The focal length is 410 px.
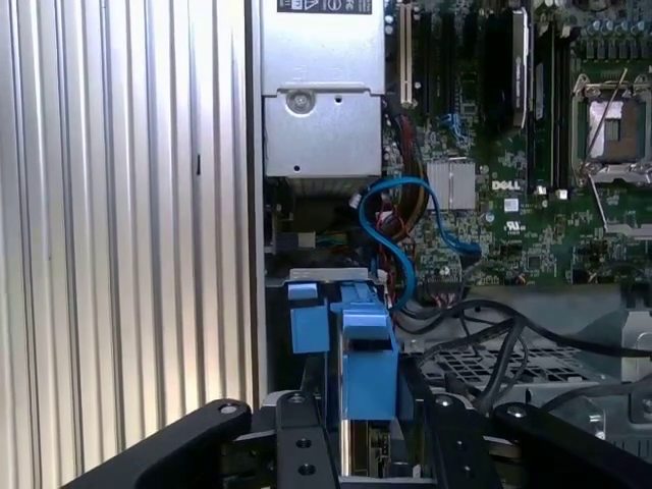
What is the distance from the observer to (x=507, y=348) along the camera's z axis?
19.9 centimetres

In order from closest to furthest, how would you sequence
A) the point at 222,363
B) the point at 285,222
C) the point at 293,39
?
the point at 293,39, the point at 285,222, the point at 222,363

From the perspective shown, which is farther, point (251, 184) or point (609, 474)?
point (251, 184)

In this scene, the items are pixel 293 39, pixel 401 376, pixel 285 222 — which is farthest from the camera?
pixel 285 222

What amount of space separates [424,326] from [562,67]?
0.856 ft

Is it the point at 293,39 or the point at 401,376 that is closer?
the point at 401,376

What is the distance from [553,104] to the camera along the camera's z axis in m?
0.346

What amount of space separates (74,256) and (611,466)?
40.3 centimetres

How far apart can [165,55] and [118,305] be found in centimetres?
23.3

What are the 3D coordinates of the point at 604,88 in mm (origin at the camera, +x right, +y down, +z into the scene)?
(255, -148, 363)

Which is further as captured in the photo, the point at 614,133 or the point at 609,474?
the point at 614,133

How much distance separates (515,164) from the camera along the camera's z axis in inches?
14.38

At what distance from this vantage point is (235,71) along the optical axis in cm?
37.3

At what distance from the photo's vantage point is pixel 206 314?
376 millimetres

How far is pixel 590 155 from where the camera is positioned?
1.202 ft

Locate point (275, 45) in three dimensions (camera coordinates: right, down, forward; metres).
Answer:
(-0.026, -0.106, 0.207)

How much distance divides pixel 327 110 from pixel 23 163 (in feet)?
1.010

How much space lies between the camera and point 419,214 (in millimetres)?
303

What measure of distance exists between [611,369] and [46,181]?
49.6 centimetres

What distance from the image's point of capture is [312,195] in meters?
0.319

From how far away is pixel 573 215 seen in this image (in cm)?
37.2

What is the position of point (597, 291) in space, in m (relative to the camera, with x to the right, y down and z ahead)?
(0.265, 0.041, 0.389)

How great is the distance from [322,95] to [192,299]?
239 millimetres
